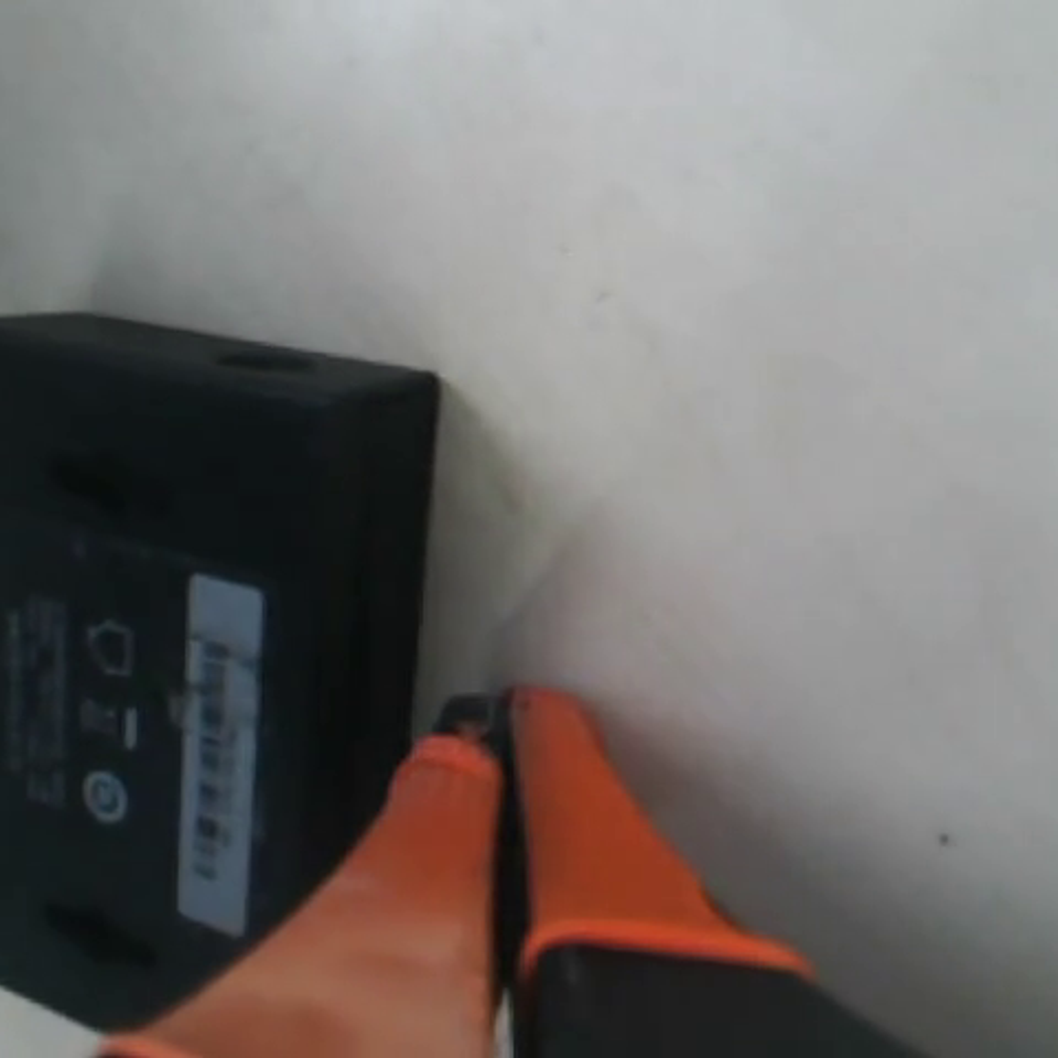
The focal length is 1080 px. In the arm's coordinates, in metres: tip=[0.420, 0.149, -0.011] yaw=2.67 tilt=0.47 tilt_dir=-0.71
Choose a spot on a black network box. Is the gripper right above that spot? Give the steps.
Black network box: pixel (146, 662)
Going straight down, the gripper lands at: (535, 749)
Offset right in the picture ≈ -0.031 m
Offset up in the picture ≈ 0.015 m
Picture right, in the arm's axes = (cos(yaw), sin(yaw)) = (cos(2.67), sin(2.67)) = (-0.891, 0.454)
Picture up, in the arm's axes = (-sin(yaw), cos(yaw)) = (-0.454, -0.891)
Move = offset right × picture right + offset up × picture up = -0.031 × (-0.891, 0.454) + 0.015 × (-0.454, -0.891) = (0.021, -0.027) m
New position = tip + move = (0.420, 0.149) + (0.021, -0.027) = (0.441, 0.122) m
Length of the move = √(0.021² + (-0.027)²) = 0.034 m
Lined up (within 0.02 m)? 0.034 ≥ 0.02, so no
